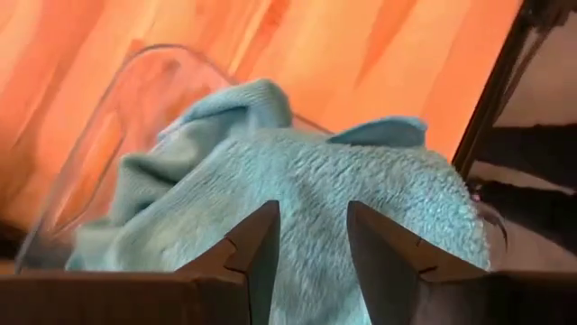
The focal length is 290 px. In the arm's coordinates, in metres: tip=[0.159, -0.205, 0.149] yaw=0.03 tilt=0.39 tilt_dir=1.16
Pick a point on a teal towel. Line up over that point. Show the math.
Teal towel: pixel (297, 181)
Going straight down, the gripper lands at: (298, 203)
Offset right in the picture ~ 0.000 m
Offset up in the picture ~ 0.010 m
Picture right, in the arm's axes = (cos(yaw), sin(yaw)) = (cos(0.03), sin(0.03)) = (1.000, 0.030)
Picture up, in the arm's axes = (-sin(yaw), cos(yaw)) = (-0.030, 1.000)
Move = offset right * picture right + offset up * picture up = 0.000 * (1.000, 0.030) + 0.010 * (-0.030, 1.000) = (0.000, 0.010) m
Goal = tip + move = (0.159, -0.205) + (0.000, 0.010) = (0.159, -0.195) m
Distance to move = sqrt(0.000**2 + 0.010**2) = 0.010 m
Lined up to begin with (within 0.02 m)? 0.010 < 0.02, so yes
